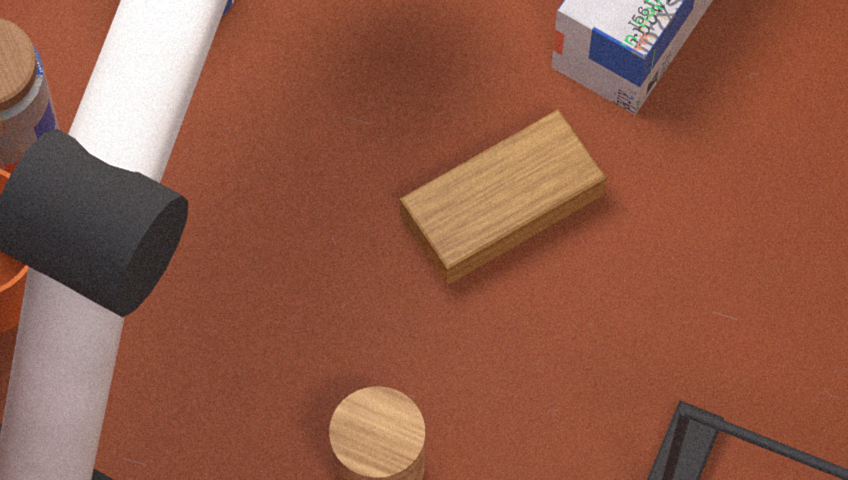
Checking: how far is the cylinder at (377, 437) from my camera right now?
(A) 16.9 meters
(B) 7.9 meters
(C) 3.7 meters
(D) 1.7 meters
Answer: (D)
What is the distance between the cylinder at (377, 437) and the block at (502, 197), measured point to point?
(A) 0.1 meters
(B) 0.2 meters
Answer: (B)
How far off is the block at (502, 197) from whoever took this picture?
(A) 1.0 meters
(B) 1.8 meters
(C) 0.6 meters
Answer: (B)
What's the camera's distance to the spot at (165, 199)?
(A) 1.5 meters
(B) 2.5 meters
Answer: (A)
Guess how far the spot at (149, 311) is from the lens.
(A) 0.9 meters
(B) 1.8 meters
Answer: (B)
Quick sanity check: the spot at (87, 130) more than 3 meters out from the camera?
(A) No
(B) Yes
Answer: (A)
